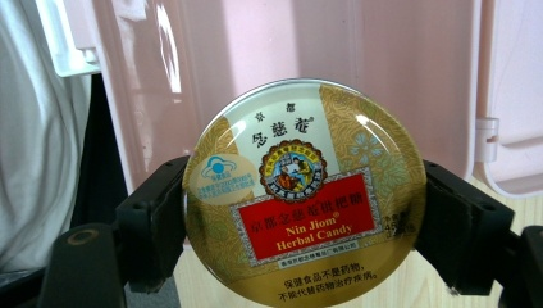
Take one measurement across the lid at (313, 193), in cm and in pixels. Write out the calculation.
Actual size ≈ 5.9 cm
Opposite edges: (186, 193), (424, 193)
Apparent size = 424 - 186 = 238 px
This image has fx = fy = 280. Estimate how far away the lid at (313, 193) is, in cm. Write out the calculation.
Distance = focal length × actual size / apparent size = 280 × 5.9 / 238 = 6.9 cm
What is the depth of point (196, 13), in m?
0.223
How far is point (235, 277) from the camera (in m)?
0.072
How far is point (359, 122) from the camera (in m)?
0.063
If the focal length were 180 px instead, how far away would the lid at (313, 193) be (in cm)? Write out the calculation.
Distance = focal length × actual size / apparent size = 180 × 5.9 / 238 = 4.5 cm
